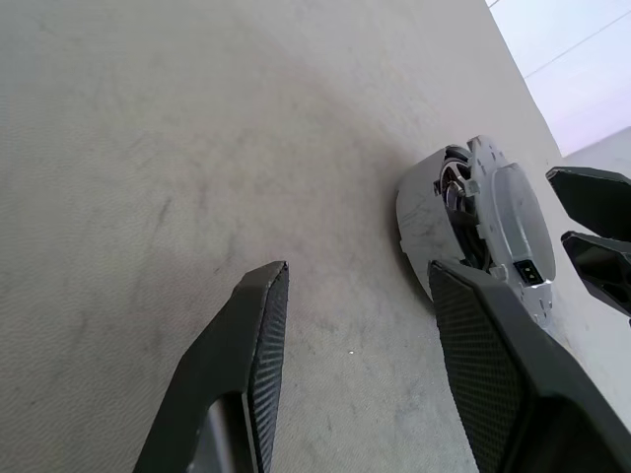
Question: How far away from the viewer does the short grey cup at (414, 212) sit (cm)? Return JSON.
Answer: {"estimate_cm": 16.4}

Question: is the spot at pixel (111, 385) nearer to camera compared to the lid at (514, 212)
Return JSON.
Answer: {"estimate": true}

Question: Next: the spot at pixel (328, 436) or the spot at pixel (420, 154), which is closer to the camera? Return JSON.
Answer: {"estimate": "spot at pixel (328, 436)"}

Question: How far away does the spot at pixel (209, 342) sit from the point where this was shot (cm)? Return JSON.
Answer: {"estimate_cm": 7.7}

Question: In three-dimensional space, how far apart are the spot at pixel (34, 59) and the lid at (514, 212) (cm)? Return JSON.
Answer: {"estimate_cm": 17.5}

